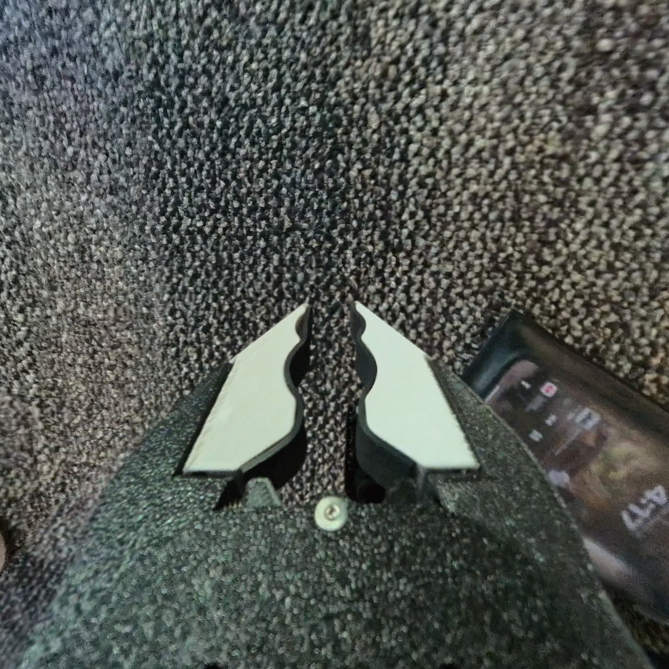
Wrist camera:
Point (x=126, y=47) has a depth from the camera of 152 mm.
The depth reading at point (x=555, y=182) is 145 mm.
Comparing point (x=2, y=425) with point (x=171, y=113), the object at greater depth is point (x=2, y=425).
